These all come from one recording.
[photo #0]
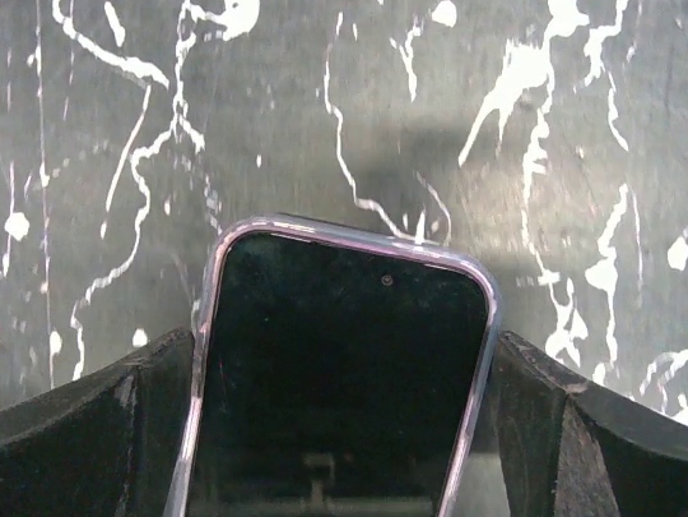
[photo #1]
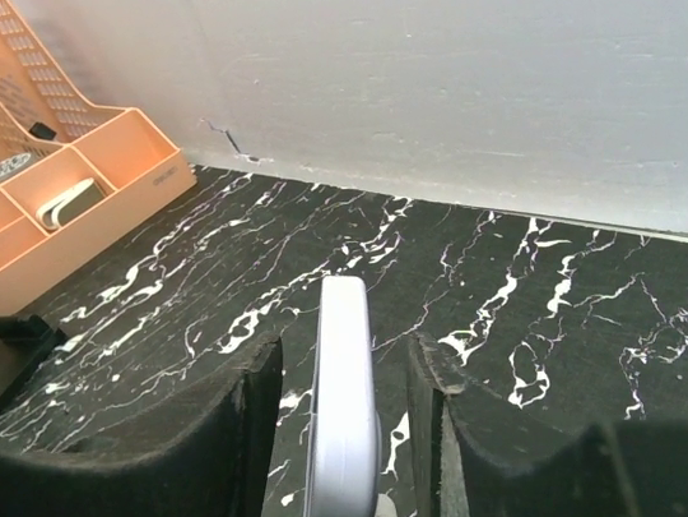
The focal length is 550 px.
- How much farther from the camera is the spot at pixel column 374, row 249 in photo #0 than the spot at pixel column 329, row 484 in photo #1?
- 37 mm.
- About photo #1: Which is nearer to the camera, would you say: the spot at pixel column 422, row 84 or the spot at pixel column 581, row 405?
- The spot at pixel column 581, row 405.
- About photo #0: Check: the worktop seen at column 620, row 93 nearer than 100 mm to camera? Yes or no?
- No.
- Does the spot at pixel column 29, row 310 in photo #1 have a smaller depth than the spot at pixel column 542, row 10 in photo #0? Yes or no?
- No.
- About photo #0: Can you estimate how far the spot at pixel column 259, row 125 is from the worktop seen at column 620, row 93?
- About 98 mm.
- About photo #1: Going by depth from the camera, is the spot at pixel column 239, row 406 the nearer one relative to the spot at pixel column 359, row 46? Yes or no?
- Yes.
